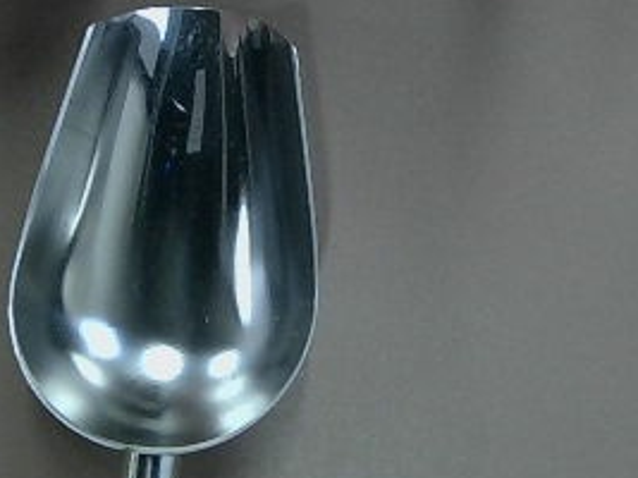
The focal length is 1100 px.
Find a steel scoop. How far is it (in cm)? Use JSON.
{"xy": [163, 259], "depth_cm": 36.1}
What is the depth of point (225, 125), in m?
0.365
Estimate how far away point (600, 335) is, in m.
0.386
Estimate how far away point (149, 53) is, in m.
0.368
